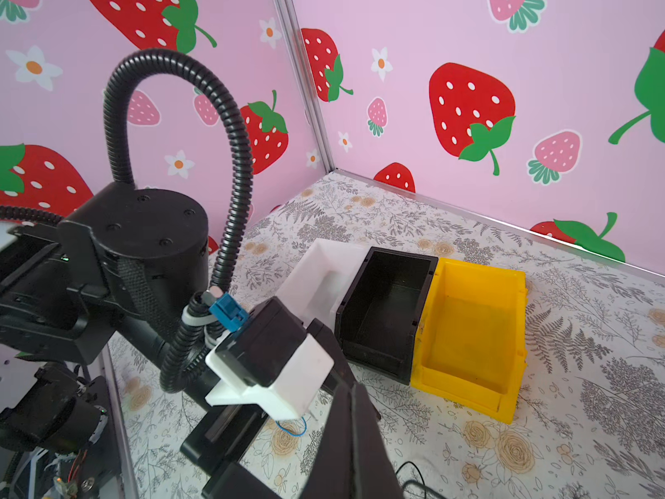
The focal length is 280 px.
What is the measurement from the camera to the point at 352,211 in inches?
29.04

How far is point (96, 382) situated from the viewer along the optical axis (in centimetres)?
55.4

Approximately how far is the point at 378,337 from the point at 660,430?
0.337 meters

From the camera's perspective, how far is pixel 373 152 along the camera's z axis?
2.587ft

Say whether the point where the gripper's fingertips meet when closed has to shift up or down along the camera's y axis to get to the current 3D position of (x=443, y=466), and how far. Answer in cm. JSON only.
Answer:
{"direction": "down", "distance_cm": 19.0}

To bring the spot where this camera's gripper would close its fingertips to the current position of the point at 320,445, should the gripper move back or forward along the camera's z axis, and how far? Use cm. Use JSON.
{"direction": "back", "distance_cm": 2.6}

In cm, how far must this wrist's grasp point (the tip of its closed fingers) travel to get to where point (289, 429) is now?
36.6

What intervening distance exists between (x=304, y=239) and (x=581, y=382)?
564 mm

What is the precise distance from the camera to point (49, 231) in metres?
0.226

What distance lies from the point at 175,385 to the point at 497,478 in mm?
344

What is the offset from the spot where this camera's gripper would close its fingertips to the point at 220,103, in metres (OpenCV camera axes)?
(-0.056, -0.109, 0.032)

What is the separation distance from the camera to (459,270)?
0.425m

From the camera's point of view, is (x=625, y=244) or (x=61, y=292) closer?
(x=61, y=292)

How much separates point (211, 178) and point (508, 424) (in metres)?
0.783

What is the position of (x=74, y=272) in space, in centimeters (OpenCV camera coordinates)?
(-15.7, 1.3, 18.3)

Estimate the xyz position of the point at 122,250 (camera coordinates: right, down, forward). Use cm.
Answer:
(-10.8, 0.0, 15.4)

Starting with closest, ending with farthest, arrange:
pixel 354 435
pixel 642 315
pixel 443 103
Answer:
pixel 354 435 → pixel 642 315 → pixel 443 103

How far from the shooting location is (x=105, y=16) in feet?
1.788

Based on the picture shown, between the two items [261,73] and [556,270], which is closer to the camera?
[556,270]

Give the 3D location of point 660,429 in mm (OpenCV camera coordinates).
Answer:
(363, 186, 287)

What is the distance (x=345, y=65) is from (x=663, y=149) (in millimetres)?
622

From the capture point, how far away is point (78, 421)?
45.2 cm

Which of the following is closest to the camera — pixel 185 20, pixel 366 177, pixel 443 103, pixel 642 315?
pixel 642 315

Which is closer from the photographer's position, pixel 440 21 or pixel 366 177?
pixel 440 21

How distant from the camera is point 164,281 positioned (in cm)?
16.9

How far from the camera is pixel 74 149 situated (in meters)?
0.588

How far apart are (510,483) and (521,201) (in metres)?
0.445
